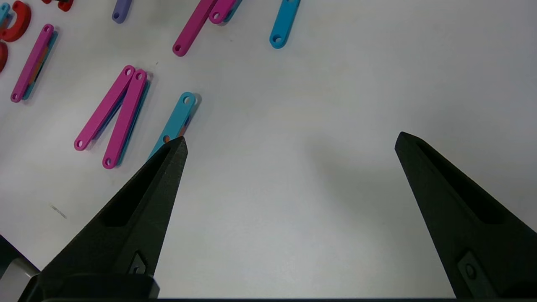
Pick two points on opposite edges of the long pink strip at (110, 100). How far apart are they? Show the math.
Actual size ~ 12.9 cm
Edge pixels: (77, 150), (133, 67)
Apparent size = sqrt((133 - 77)**2 + (150 - 67)**2) = 100 px
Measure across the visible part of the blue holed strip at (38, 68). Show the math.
Actual size ~ 11.6 cm
Edge pixels: (24, 99), (56, 31)
Apparent size = sqrt((56 - 24)**2 + (99 - 31)**2) = 75 px
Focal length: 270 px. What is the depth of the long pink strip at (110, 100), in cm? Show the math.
Depth = focal length * actual size / apparent size = 270 * 12.9 / 100 = 34.8 cm
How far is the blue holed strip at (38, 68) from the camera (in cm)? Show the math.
Depth = focal length * actual size / apparent size = 270 * 11.6 / 75 = 41.8 cm
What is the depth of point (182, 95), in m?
0.315
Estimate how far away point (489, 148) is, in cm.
22.8
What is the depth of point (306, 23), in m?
0.300
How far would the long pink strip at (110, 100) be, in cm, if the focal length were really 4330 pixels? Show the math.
Depth = focal length * actual size / apparent size = 4330 * 12.9 / 100 = 558.6 cm
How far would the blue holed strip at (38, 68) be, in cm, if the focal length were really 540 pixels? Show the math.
Depth = focal length * actual size / apparent size = 540 * 11.6 / 75 = 83.5 cm
